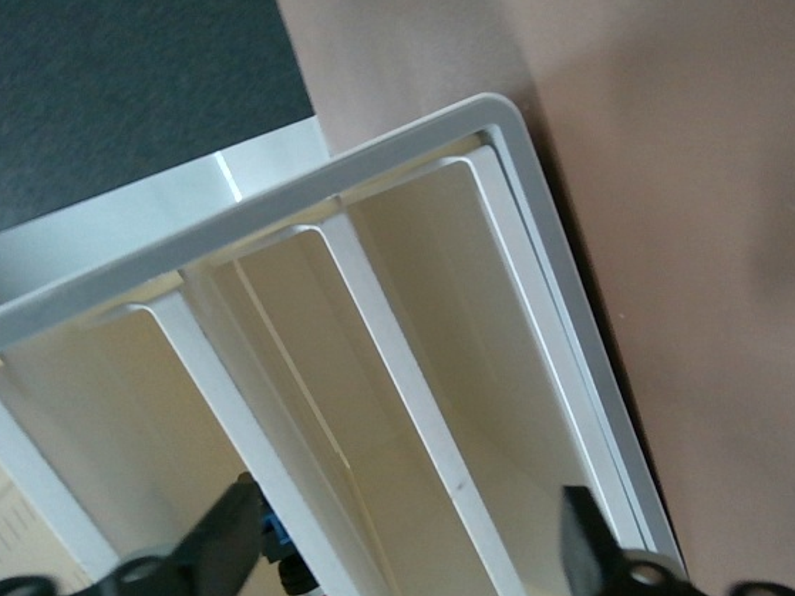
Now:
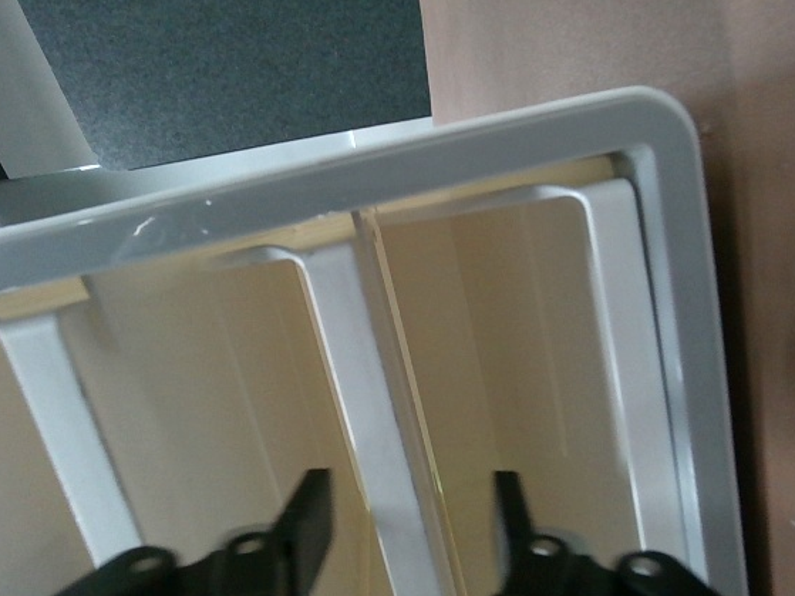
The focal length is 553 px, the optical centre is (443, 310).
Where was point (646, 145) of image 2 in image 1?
[495, 124]
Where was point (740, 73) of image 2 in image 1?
[534, 77]
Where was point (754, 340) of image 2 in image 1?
[578, 221]
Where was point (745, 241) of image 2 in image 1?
[560, 166]
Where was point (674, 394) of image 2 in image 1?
[544, 262]
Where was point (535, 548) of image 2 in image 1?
on the gripper
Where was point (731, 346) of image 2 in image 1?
[569, 229]
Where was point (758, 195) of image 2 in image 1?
[559, 140]
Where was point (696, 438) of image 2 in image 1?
[561, 284]
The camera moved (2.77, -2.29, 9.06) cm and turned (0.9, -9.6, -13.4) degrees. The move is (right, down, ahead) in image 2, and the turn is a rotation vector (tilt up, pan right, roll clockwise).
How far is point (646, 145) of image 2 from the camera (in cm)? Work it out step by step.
In image 1: (495, 124)
Lens distortion: small
Without the rotation = (495, 124) rotated by (-0.9, 9.6, 13.4) degrees = (632, 156)
Parallax in x = 632 - 646 = -14 px
Pixels from centre = 632 - 443 = 189 px
Depth = (focal length * move right - pixels from centre * move ahead) / parallax = (553 * 2.77 - 189 * 9.06) / (-14) = (1531.81 - 1712.34) / (-14) = -180.53 / (-14) = 12.9 cm
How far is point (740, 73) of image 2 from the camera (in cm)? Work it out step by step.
In image 1: (534, 77)
Lens distortion: small
Without the rotation = (534, 77) rotated by (-0.9, 9.6, 13.4) degrees = (685, 115)
Parallax in x = 685 - 740 = -55 px
Pixels from centre = 685 - 443 = 242 px
Depth = (focal length * move right - pixels from centre * move ahead) / parallax = (553 * 2.77 - 242 * 9.06) / (-55) = (1531.81 - 2192.52) / (-55) = -660.71 / (-55) = 12.0 cm
